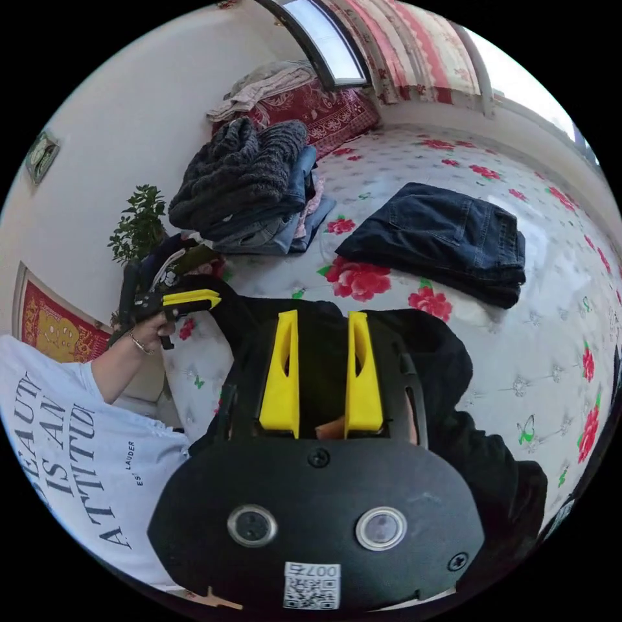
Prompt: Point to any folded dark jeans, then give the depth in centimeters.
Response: 440,243, 25.3 cm

